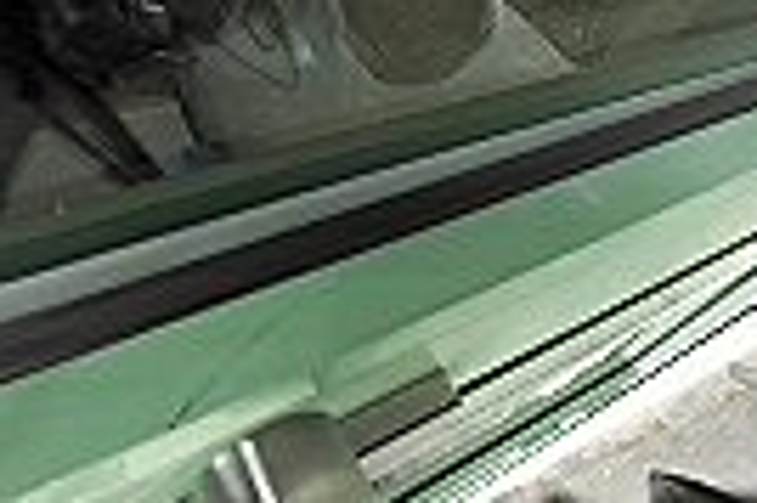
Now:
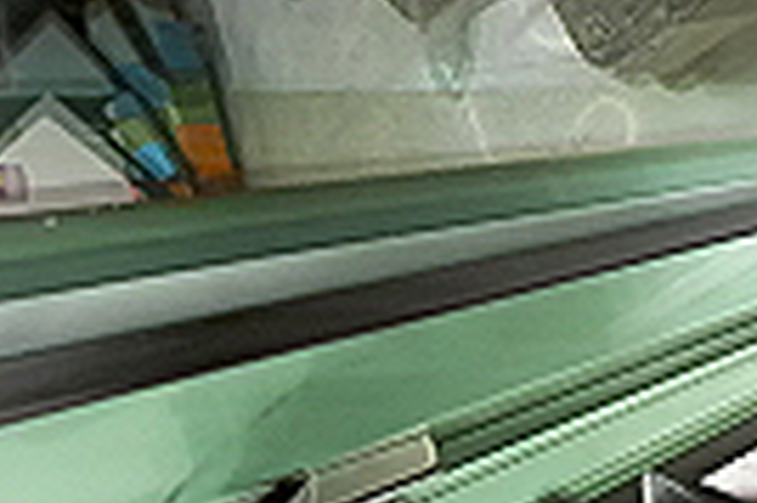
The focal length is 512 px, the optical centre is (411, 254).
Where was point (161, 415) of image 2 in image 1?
[114, 365]
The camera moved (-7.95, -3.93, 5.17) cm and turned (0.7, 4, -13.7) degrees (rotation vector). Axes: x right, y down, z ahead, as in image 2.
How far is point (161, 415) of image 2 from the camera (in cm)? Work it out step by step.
In image 1: (114, 365)
Lens distortion: small
Corrected for the turn = (114, 365) rotated by (-0.7, -4, 13.7) degrees = (44, 295)
Disparity in y = 295 - 415 = -120 px
Pixels from centre = 295 - 254 = 41 px
Depth = (focal length * move down - pixels from centre * move ahead) / disparity = (512 * (-3.93) - 41 * 5.17) / (-120) = (-2012.16 - 211.97) / (-120) = -2224.13 / (-120) = 18.5 cm
